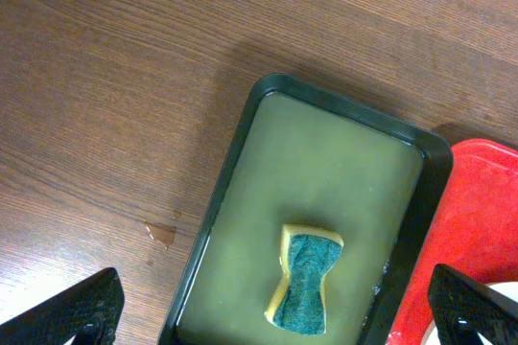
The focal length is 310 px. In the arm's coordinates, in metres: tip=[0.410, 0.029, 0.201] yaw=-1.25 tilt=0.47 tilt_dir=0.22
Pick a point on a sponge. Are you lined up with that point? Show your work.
Sponge: pixel (312, 244)
Where the gripper would land: (266, 209)
Error right in the image ≈ 0.040 m
Error up in the image ≈ -0.028 m
Image right, in the arm's axes = (cos(yaw), sin(yaw)) = (cos(-1.25), sin(-1.25)) = (0.315, -0.949)
Image up, in the arm's axes = (-sin(yaw), cos(yaw)) = (0.949, 0.315)
Move = error right · image right + error up · image up = 0.040 · (0.315, -0.949) + (-0.028) · (0.949, 0.315) = (-0.014, -0.047) m
Target = tip + move = (0.410, 0.029) + (-0.014, -0.047) = (0.396, -0.018) m
Distance to move = √((-0.014)² + (-0.047)²) = 0.049 m
Lined up (within 0.02 m)? 0.049 ≥ 0.02, so no
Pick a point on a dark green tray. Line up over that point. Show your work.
Dark green tray: pixel (275, 82)
Where the gripper would land: (266, 209)
Error right in the image ≈ 0.008 m
Error up in the image ≈ 0.115 m
Image right, in the arm's axes = (cos(yaw), sin(yaw)) = (cos(-1.25), sin(-1.25)) = (0.315, -0.949)
Image up, in the arm's axes = (-sin(yaw), cos(yaw)) = (0.949, 0.315)
Move = error right · image right + error up · image up = 0.008 · (0.315, -0.949) + 0.115 · (0.949, 0.315) = (0.112, 0.029) m
Target = tip + move = (0.410, 0.029) + (0.112, 0.029) = (0.522, 0.058) m
Distance to move = √(0.112² + 0.029²) = 0.116 m
Lined up before moving (within 0.02 m)? 0.116 ≥ 0.02, so no
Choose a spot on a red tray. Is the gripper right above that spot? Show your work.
Red tray: pixel (506, 235)
Where the gripper would land: (266, 209)
Error right in the image ≈ 0.248 m
Error up in the image ≈ -0.027 m
Image right, in the arm's axes = (cos(yaw), sin(yaw)) = (cos(-1.25), sin(-1.25)) = (0.315, -0.949)
Image up, in the arm's axes = (-sin(yaw), cos(yaw)) = (0.949, 0.315)
Move = error right · image right + error up · image up = 0.248 · (0.315, -0.949) + (-0.027) · (0.949, 0.315) = (0.052, -0.244) m
Target = tip + move = (0.410, 0.029) + (0.052, -0.244) = (0.462, -0.215) m
Distance to move = √(0.052² + (-0.244)²) = 0.249 m
Lined up (within 0.02 m)? 0.249 ≥ 0.02, so no
